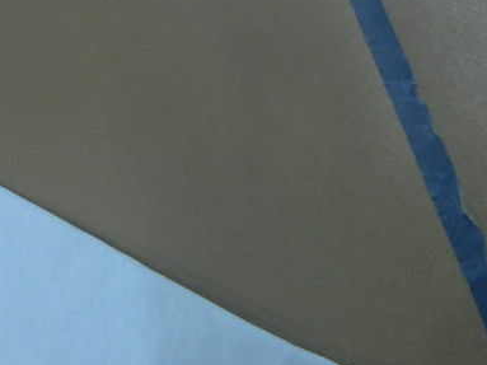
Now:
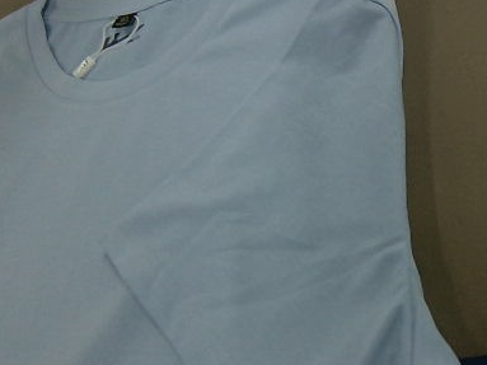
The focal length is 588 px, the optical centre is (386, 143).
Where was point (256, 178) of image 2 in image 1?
out of view
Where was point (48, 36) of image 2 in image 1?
out of view
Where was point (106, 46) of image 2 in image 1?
out of view
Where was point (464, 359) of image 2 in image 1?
out of view
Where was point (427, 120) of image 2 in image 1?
out of view
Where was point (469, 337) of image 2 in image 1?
out of view
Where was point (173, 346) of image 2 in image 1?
out of view
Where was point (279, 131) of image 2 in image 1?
out of view
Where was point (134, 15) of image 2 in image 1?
out of view
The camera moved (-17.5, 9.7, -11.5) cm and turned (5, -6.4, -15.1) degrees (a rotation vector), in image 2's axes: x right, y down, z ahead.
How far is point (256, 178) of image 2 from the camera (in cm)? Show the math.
Match in image 1: out of view, so can't triangulate
Depth ≈ 34.5 cm
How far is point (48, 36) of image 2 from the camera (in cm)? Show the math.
Match in image 1: out of view, so can't triangulate
Depth ≈ 45.7 cm
